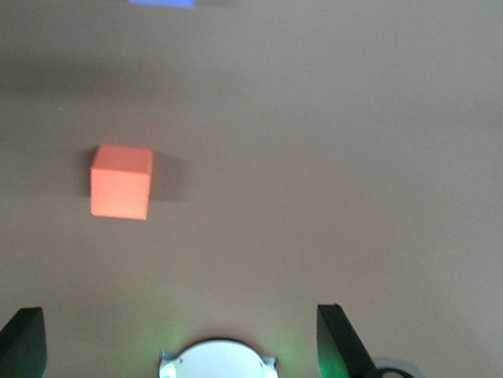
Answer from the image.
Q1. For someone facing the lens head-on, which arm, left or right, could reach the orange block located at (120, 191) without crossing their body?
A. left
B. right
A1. B

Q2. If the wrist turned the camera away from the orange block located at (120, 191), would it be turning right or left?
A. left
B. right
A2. B

